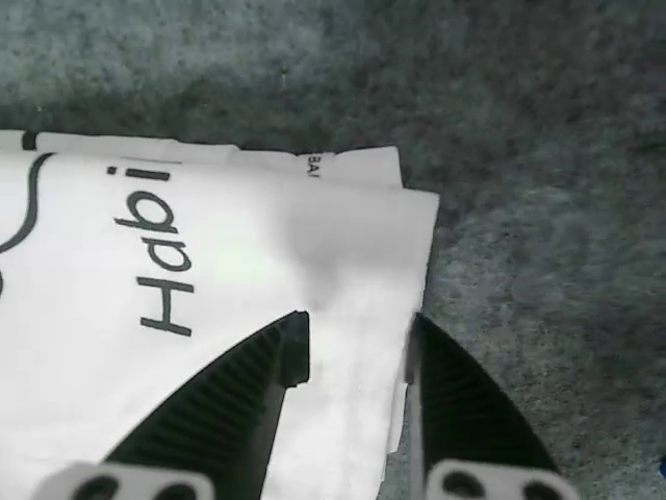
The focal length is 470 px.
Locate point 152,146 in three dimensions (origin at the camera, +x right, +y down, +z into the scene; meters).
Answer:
(-0.056, -0.031, 0.138)

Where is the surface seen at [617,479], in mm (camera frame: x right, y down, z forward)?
(127, 106, 218)

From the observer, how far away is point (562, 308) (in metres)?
0.171

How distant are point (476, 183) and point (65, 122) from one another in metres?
0.127

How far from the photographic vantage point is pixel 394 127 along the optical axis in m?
0.140

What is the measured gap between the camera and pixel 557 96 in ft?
0.445

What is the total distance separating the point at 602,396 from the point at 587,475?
0.051 m

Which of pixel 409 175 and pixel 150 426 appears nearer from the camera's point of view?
pixel 150 426

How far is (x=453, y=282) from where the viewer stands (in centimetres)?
16.7

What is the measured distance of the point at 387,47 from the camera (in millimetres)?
130

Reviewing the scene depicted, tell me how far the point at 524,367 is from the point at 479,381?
0.305 feet

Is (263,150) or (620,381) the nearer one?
(263,150)

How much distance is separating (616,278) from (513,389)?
0.196 ft

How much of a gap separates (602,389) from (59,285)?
0.659ft

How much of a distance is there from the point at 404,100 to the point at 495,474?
0.332 ft

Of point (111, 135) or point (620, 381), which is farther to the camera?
point (620, 381)

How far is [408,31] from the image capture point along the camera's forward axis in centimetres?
12.8

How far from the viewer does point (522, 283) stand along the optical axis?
0.166 metres

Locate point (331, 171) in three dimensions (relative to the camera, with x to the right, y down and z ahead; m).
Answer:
(-0.004, -0.023, 0.134)

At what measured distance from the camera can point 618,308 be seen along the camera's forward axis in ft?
0.561

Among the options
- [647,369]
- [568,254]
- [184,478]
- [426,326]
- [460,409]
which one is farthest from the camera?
[647,369]

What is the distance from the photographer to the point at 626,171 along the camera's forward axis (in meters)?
0.146

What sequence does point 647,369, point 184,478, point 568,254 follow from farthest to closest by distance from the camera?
point 647,369 → point 568,254 → point 184,478
